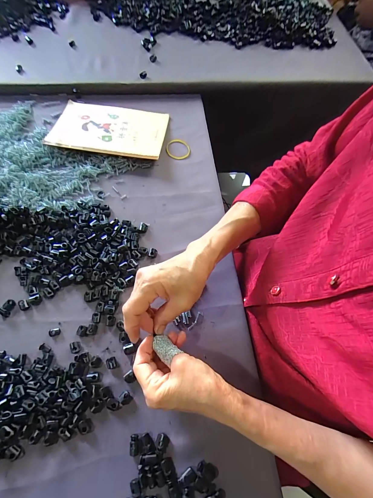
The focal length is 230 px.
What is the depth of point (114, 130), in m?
0.441
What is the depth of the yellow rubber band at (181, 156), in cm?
44.4
